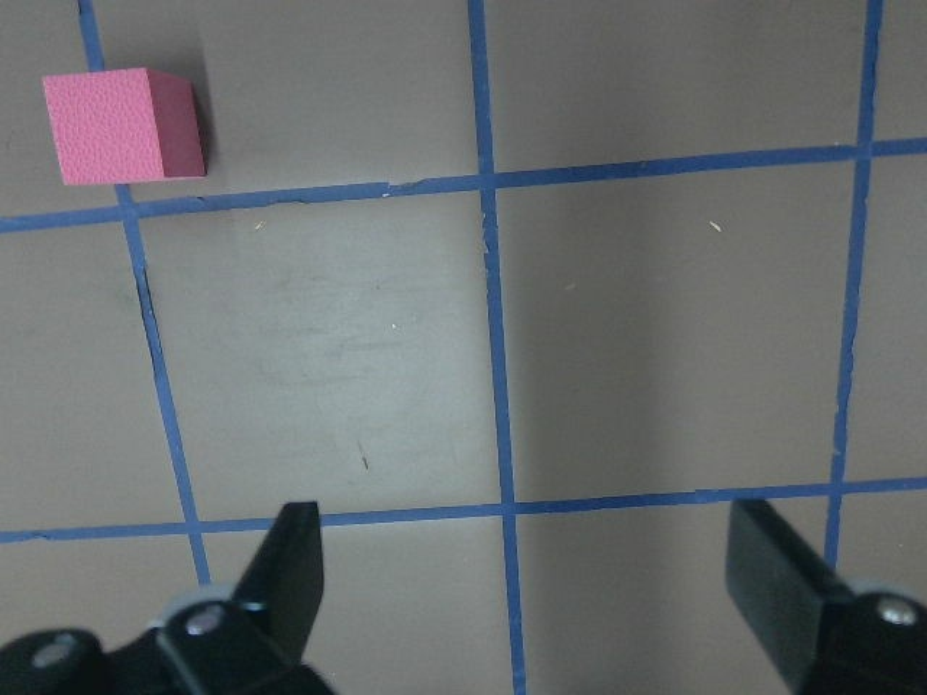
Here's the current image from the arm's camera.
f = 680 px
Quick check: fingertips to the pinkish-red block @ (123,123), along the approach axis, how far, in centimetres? Roughly 23.4 cm.
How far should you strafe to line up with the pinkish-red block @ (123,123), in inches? 8.2 in to the left, approximately.
